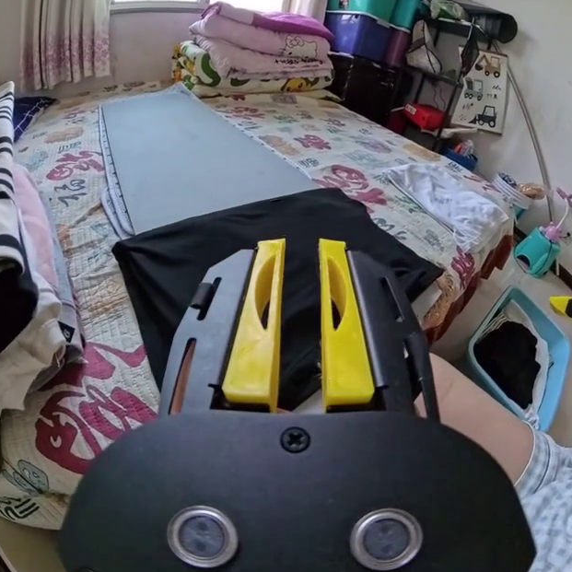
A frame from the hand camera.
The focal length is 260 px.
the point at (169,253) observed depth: 47 centimeters
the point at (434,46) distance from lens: 153 centimeters
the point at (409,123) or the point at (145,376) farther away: the point at (409,123)
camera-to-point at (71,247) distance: 49 centimeters
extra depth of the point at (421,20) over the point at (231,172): 57 centimeters
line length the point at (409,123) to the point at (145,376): 268 centimeters
